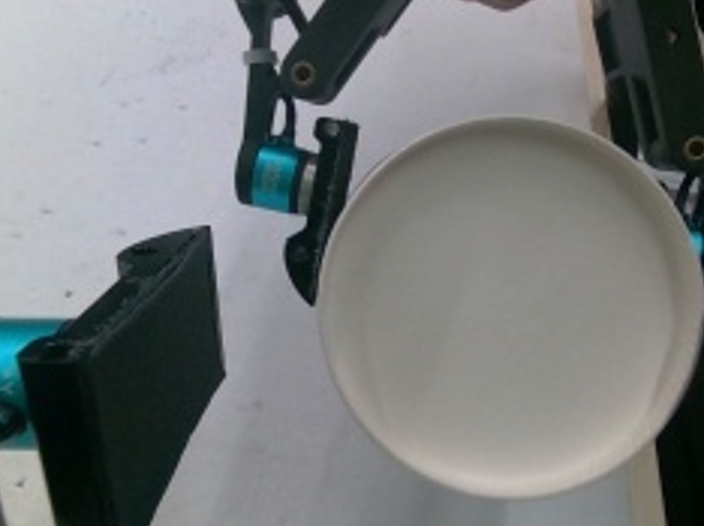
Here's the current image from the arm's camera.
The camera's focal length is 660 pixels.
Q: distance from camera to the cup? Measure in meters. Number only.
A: 0.098
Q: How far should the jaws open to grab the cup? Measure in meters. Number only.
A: 0.055
